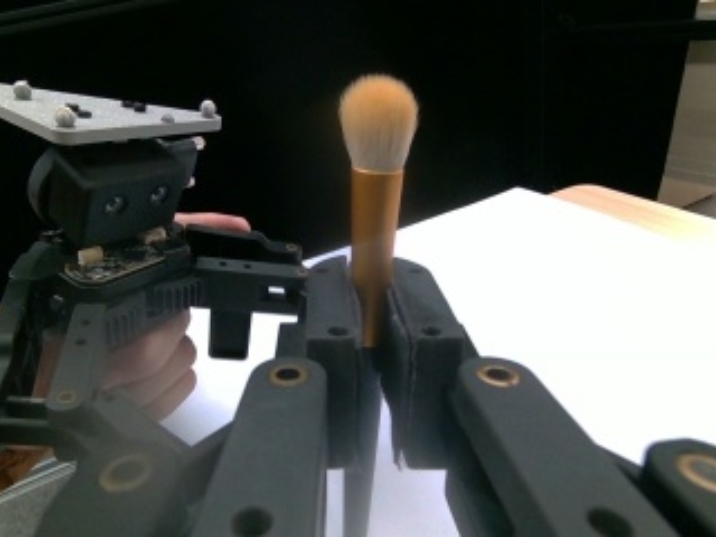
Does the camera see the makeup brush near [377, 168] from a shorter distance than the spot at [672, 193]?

Yes.

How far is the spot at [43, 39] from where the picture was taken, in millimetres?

806 millimetres, roughly.

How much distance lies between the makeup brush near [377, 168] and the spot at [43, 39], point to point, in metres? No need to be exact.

It's about 0.99 metres.

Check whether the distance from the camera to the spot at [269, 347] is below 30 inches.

Yes.

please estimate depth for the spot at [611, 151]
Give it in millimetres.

Roughly 1321 millimetres from the viewpoint.

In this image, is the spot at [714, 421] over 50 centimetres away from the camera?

No.

